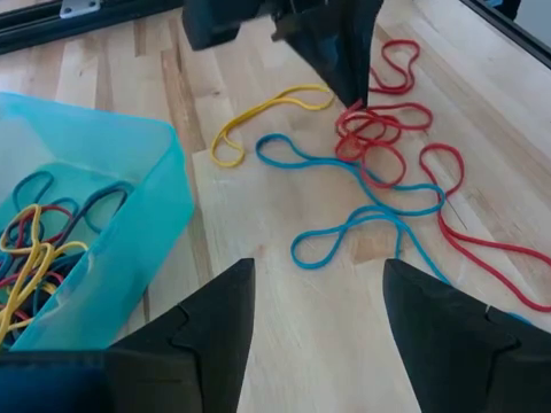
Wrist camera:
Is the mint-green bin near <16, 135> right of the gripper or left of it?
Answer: left
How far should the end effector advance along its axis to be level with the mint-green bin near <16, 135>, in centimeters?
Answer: roughly 21.1 cm
